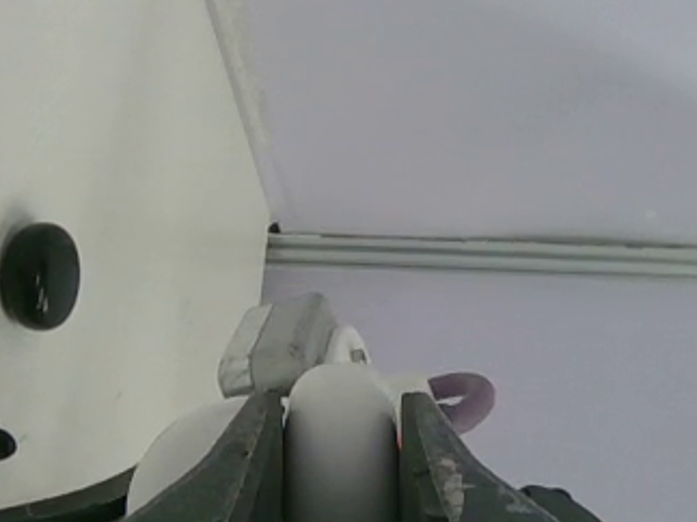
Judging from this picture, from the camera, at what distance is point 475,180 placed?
908 mm

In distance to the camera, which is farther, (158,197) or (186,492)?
(158,197)

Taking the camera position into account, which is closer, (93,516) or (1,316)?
(93,516)

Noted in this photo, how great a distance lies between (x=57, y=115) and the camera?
1.369ft

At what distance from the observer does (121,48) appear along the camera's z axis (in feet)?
1.656

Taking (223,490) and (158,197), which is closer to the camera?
(223,490)

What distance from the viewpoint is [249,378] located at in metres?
0.202

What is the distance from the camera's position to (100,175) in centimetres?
47.4

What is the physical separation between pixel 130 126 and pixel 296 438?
41.9 centimetres

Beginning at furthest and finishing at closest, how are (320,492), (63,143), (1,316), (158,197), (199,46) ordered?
(199,46), (158,197), (63,143), (1,316), (320,492)

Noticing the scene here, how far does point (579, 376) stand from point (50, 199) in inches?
27.62

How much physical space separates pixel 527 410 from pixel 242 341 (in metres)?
0.777

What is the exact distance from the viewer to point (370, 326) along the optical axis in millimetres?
1005

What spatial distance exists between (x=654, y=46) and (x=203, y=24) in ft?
1.213

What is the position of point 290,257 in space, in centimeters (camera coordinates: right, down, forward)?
(-7.2, -0.3, 103.7)

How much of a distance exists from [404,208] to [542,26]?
32.7 centimetres

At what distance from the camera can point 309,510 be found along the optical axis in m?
0.134

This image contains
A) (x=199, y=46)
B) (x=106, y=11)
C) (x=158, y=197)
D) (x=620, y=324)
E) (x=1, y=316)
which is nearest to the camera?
(x=1, y=316)

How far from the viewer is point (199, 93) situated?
682 millimetres

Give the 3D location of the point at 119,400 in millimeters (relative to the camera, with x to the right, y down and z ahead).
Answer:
(-141, 86, 515)

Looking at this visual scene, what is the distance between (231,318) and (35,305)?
17.61 inches

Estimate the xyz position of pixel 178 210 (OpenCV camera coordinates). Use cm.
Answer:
(-12.6, -3.7, 62.7)

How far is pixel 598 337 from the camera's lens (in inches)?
38.43
